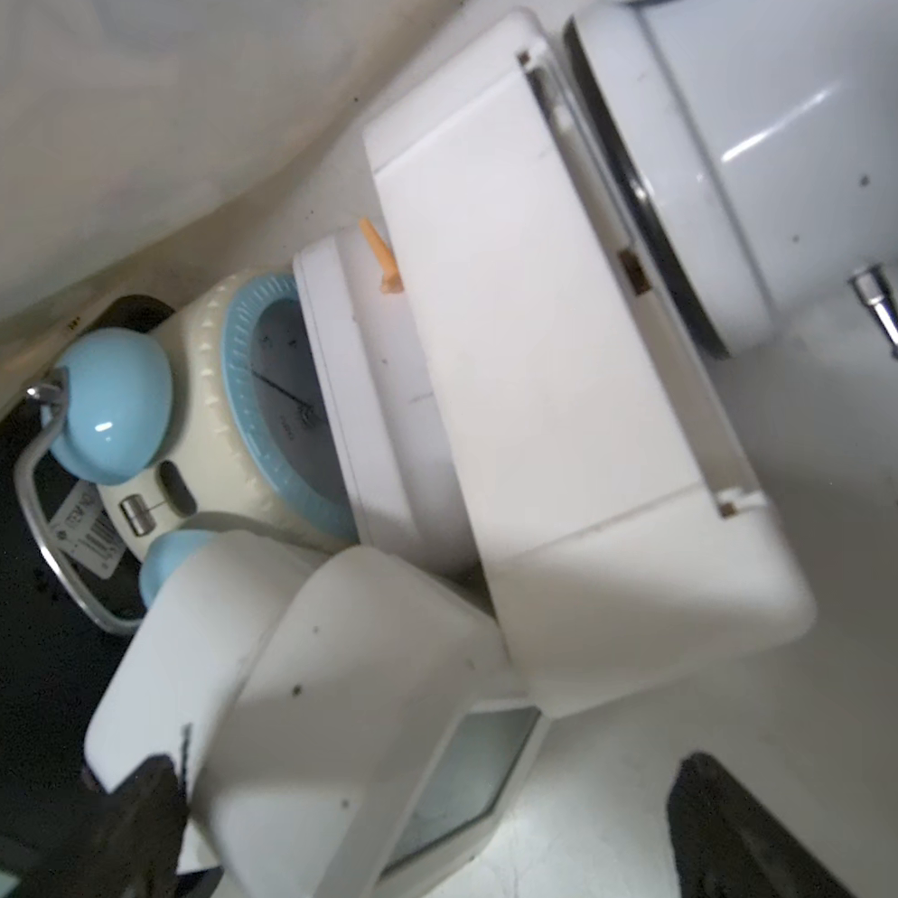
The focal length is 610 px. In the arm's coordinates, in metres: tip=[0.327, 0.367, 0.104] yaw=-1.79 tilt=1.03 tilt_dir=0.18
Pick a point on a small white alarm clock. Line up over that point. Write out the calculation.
Small white alarm clock: pixel (322, 713)
Going straight down, the gripper lands at: (432, 798)
Error right in the image ≈ -0.011 m
Error up in the image ≈ 0.011 m
Image right, in the arm's axes = (cos(yaw), sin(yaw)) = (cos(-1.79), sin(-1.79)) = (-0.217, -0.976)
Image up, in the arm's axes = (-sin(yaw), cos(yaw)) = (0.976, -0.217)
Move = error right × image right + error up × image up = -0.011 × (-0.217, -0.976) + 0.011 × (0.976, -0.217) = (0.013, 0.008) m
Target = tip + move = (0.327, 0.367) + (0.013, 0.008) = (0.340, 0.375) m
Length of the move = √(0.013² + 0.008²) = 0.015 m
Lined up before the move (within 0.02 m)? 0.015 < 0.02, so yes
